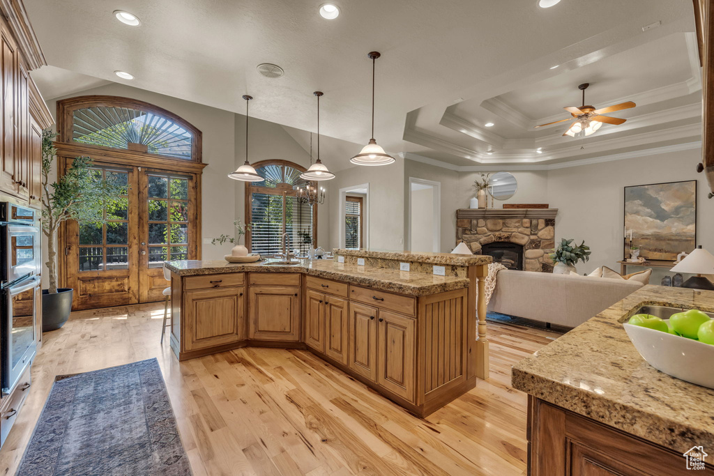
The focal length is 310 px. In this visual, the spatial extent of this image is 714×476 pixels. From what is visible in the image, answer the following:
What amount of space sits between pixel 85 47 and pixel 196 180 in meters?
3.08

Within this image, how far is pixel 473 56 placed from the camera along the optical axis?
2.87 m

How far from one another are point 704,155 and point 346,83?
3.13m

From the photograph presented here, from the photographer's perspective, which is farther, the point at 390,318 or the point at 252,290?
the point at 252,290

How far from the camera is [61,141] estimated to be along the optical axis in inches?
182

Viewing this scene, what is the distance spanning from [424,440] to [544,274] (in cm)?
285

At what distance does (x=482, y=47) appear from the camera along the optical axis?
2.71 meters

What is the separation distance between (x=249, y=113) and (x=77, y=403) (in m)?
3.43

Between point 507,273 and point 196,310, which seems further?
point 507,273

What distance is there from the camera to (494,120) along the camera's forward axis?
16.8 ft

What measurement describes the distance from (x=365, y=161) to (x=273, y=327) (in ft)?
6.32

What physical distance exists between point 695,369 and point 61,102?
22.6 feet

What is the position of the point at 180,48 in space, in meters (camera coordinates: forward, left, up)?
(2.73, 1.54, 1.66)

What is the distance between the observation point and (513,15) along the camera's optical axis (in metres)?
2.32

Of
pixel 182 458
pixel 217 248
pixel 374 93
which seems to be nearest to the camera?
pixel 182 458

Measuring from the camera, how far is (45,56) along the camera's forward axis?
2809 mm

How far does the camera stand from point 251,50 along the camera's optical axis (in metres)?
2.77

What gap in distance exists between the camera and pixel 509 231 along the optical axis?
21.7 feet

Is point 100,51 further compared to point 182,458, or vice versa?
point 100,51

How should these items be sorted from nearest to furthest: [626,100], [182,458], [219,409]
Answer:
[182,458] < [219,409] < [626,100]

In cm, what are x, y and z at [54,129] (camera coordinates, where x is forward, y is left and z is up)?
(460, 445, 160)

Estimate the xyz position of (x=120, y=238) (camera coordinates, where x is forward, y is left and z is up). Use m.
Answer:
(5.06, 3.83, -0.01)

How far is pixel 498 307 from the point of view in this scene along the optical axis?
13.7 feet
